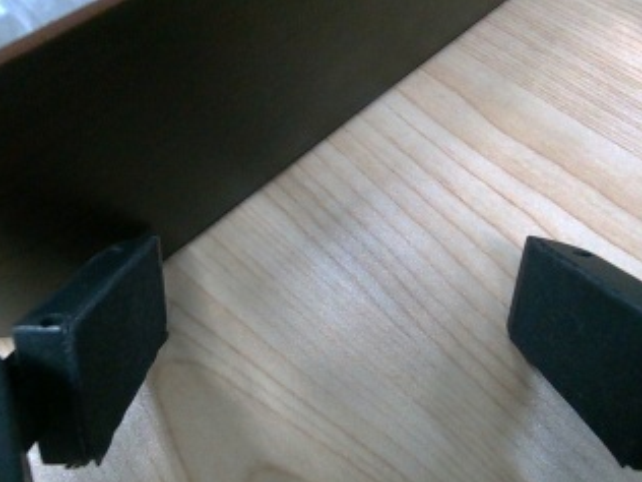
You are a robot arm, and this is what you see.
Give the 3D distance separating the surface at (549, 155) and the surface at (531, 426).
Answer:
Around 7.4 cm.
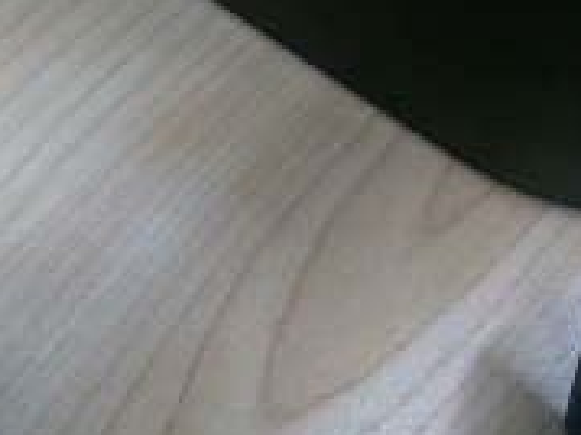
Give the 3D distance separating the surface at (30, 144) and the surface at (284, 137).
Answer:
Around 4.1 cm.
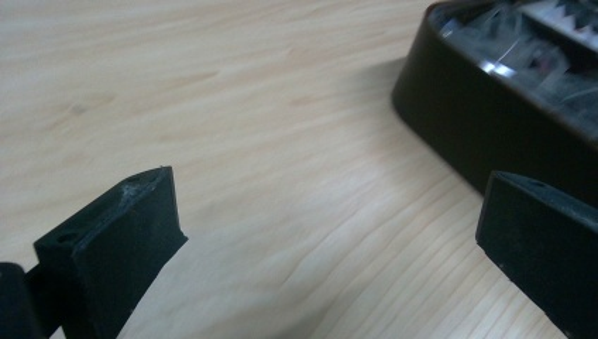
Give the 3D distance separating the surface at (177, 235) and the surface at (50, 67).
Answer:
Around 21.1 cm.
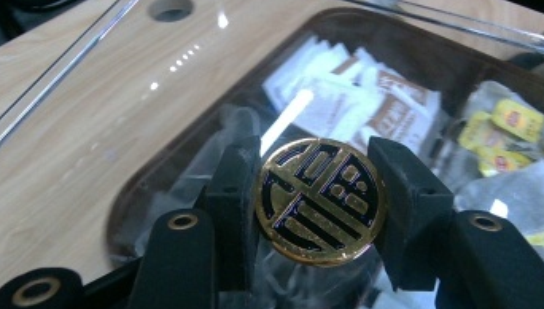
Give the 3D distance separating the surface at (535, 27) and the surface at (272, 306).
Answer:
Around 39.8 cm.
